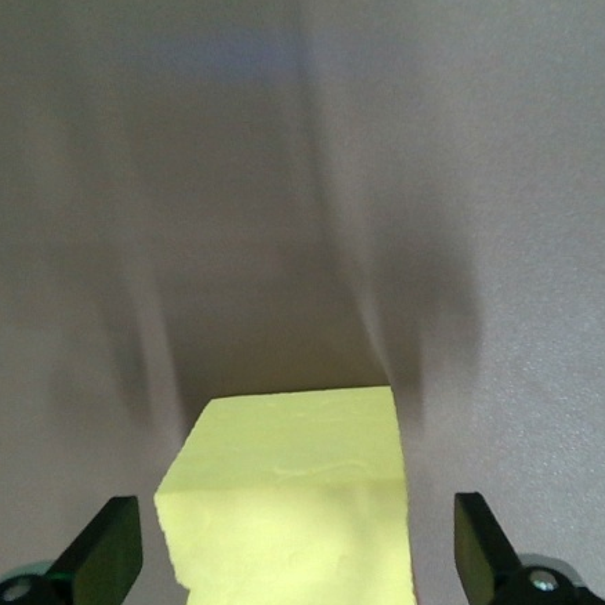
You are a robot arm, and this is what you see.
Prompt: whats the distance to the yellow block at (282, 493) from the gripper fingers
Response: 0.041 m

